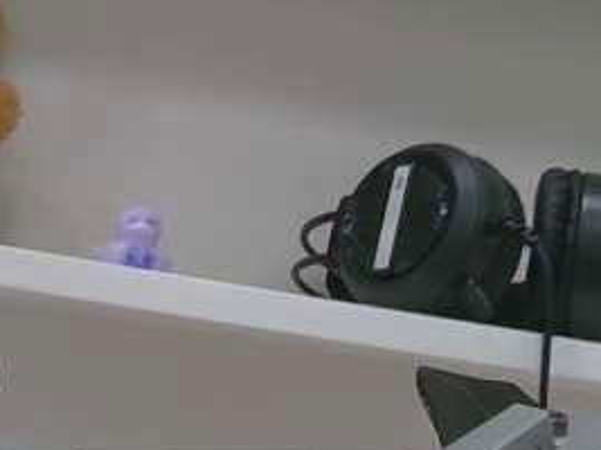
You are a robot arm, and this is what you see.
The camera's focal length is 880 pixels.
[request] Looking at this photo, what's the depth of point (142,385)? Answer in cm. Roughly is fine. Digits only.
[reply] 61
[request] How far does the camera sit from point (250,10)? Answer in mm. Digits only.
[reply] 672
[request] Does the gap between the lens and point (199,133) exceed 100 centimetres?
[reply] No.
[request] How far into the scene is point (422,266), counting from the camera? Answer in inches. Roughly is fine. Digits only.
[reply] 18
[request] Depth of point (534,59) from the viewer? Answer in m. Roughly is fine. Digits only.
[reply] 0.72
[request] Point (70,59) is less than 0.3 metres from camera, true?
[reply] No.
